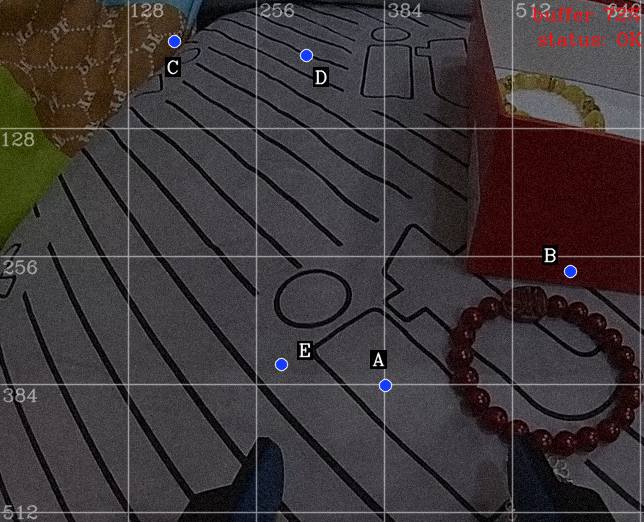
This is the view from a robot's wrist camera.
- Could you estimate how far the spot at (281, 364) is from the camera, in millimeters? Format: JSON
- {"value_mm": 154}
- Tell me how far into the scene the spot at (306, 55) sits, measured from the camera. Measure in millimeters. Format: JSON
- {"value_mm": 303}
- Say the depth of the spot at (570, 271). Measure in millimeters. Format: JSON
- {"value_mm": 160}
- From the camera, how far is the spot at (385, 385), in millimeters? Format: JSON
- {"value_mm": 147}
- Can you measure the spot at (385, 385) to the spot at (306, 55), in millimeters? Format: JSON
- {"value_mm": 233}
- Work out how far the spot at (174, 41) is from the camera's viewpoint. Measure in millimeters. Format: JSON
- {"value_mm": 347}
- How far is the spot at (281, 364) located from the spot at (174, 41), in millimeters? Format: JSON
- {"value_mm": 298}
